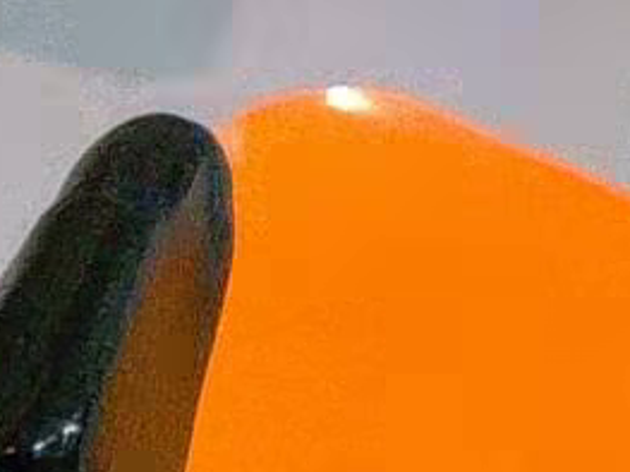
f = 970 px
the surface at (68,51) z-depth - 30.2 cm
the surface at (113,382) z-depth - 6.6 cm
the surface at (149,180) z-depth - 8.5 cm
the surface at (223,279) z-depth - 10.5 cm
